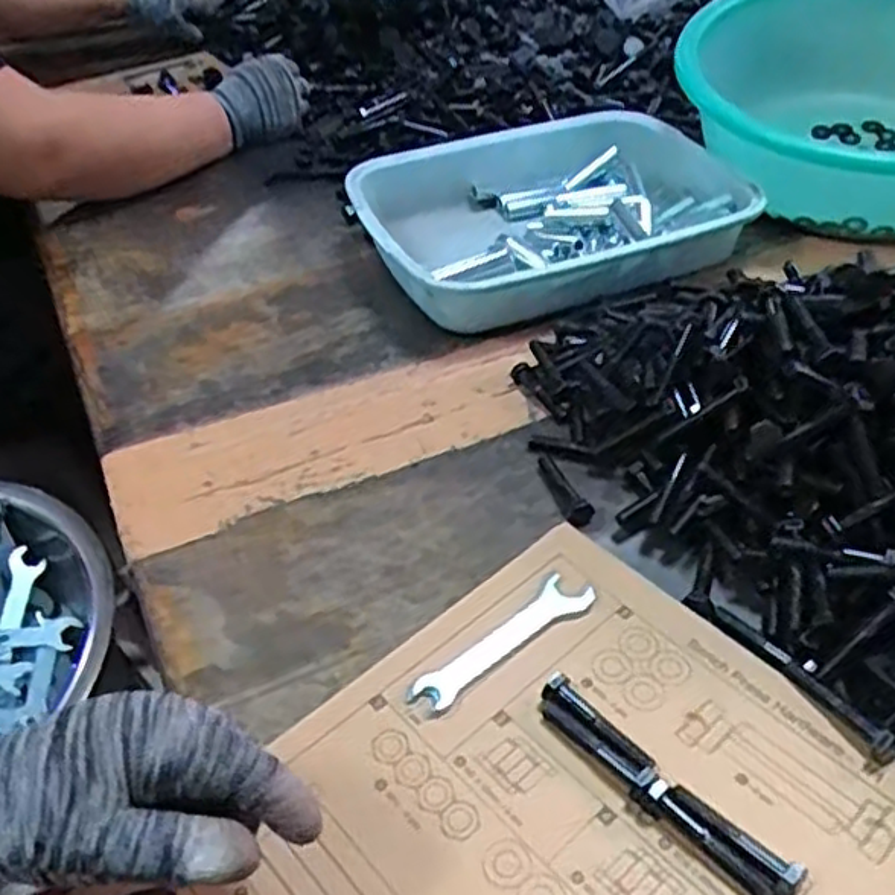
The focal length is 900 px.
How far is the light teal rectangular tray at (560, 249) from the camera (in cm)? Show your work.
Edges: (385, 266), (745, 178)
Physical size across the view ≈ 31.6 cm
Size in pixels = √((745 - 385)² + (266 - 178)²) = 371 px
Distance from the camera = focal length · physical size / size in pixels = 900 · 31.6 / 371 = 76.7 cm
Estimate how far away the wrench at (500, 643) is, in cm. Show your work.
Edges: (427, 703), (592, 586)
Physical size across the view ≈ 10.4 cm
Size in pixels = √((592 - 427)² + (703 - 586)²) = 202 px
Distance from the camera = focal length · physical size / size in pixels = 900 · 10.4 / 202 = 46.3 cm
